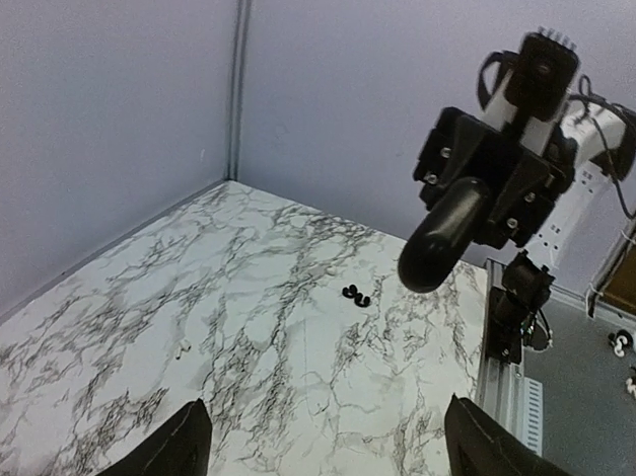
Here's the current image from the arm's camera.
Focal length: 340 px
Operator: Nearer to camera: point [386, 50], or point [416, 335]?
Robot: point [416, 335]
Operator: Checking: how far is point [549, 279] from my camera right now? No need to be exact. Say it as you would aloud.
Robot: forty-six centimetres
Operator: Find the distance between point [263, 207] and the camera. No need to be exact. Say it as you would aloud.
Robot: eighty-one centimetres
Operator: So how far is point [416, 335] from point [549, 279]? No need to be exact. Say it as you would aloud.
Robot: twenty-four centimetres
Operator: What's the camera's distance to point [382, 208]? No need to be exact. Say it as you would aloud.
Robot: eighty-two centimetres
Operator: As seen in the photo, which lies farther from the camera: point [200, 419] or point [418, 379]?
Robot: point [418, 379]
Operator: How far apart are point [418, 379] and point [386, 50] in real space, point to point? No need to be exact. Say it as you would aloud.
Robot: sixty-four centimetres
